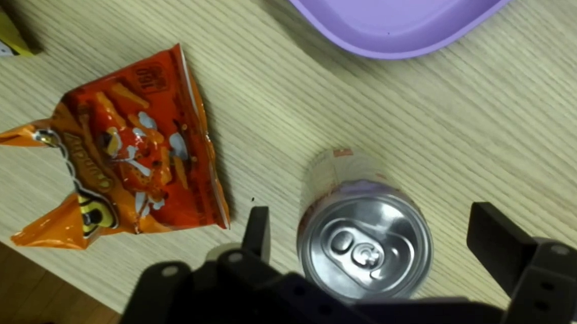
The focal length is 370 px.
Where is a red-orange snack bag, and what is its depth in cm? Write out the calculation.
Position in the image: (140, 156)
Opposite edges: (82, 85), (125, 232)
Size in pixels = √((125 − 82)² + (232 − 85)²) = 153 px
True size ≈ 8.2 cm
Distance = focal length × true size ÷ size in pixels = 370 × 8.2 ÷ 153 = 19.8 cm
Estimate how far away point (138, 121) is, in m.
0.206
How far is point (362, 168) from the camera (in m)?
0.190
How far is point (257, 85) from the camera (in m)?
0.239
